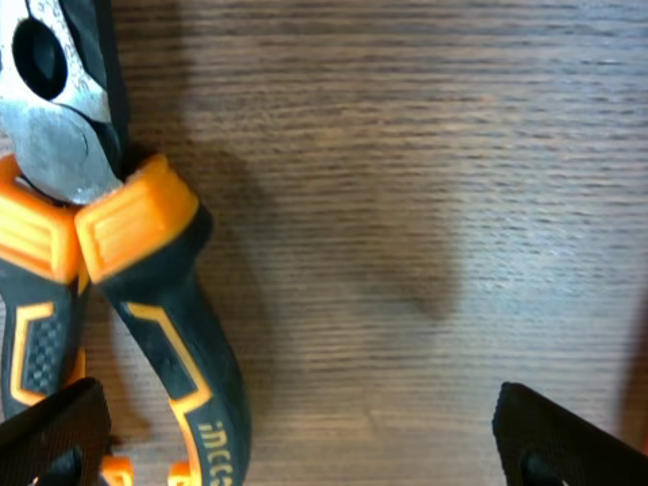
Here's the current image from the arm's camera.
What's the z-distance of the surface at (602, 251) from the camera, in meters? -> 0.102
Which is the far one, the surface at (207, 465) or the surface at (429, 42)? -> surface at (207, 465)
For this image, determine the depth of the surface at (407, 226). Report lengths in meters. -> 0.095
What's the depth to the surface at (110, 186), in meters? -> 0.067
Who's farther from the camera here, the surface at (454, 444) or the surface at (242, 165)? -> surface at (454, 444)
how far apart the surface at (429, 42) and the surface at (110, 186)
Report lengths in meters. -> 0.059
